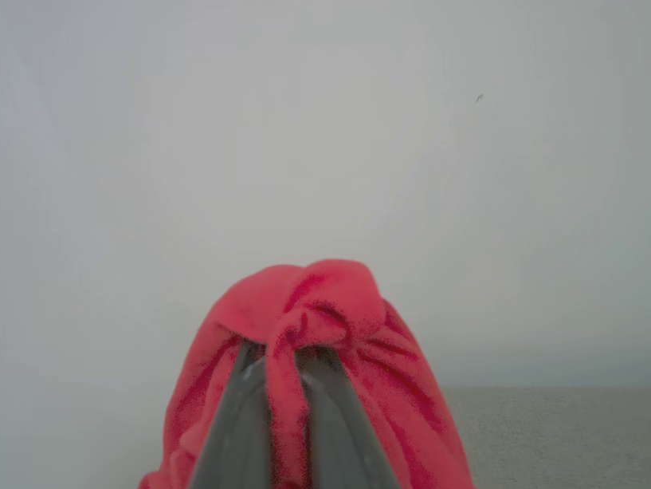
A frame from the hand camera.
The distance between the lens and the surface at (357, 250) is 60 cm.
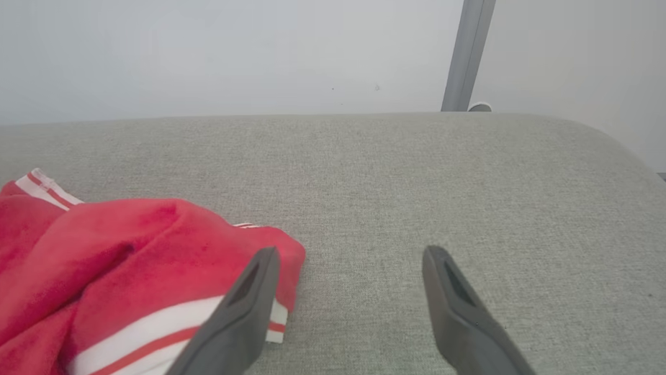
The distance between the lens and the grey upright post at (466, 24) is 51 cm.
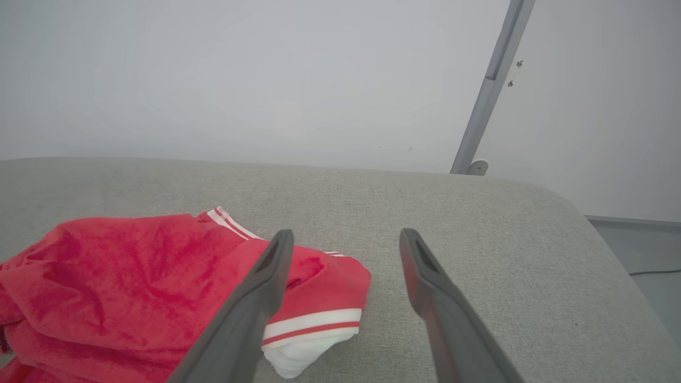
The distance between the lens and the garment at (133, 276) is 22 cm.
